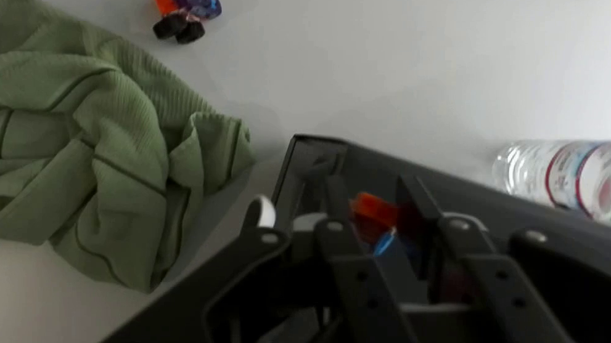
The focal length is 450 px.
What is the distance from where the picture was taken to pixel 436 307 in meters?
0.10

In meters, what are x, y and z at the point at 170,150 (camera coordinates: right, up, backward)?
(-0.124, 0.019, -0.412)

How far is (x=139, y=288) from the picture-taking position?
41.0cm

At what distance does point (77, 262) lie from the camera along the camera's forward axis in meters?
0.40

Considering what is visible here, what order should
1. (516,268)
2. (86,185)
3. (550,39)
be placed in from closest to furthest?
(516,268)
(86,185)
(550,39)

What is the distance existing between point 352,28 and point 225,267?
372 mm

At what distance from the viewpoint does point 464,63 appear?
0.45 meters

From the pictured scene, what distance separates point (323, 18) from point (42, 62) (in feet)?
0.83

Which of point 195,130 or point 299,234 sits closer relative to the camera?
point 299,234

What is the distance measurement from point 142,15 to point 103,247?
0.22 m

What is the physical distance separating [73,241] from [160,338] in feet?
1.14

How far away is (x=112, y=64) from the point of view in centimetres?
39.6

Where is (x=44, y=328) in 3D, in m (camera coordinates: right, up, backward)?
(-0.254, -0.153, -0.438)

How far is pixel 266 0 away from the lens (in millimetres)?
428

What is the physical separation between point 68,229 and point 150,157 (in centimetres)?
10.7

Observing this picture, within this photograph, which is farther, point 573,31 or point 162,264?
point 573,31

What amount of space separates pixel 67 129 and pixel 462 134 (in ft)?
1.23

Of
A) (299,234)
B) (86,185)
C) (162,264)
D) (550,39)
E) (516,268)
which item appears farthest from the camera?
(550,39)

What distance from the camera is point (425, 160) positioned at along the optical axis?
45.2cm

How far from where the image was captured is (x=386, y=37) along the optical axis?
439 millimetres

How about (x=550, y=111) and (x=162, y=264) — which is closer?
(x=162, y=264)

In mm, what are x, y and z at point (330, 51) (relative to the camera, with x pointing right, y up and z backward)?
(24, 117, -436)

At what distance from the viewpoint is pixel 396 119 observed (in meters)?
0.45
